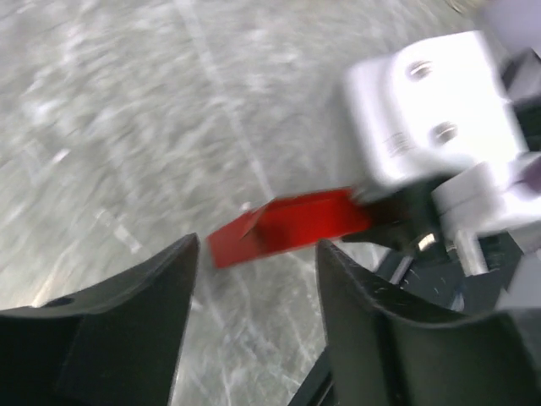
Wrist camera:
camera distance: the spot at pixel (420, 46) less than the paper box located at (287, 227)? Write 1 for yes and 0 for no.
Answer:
1
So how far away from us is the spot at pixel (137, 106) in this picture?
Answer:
That's 26.6 cm.
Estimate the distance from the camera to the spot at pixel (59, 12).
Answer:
Looks like 25.9 cm.
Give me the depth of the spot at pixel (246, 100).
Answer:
About 30.8 cm from the camera.
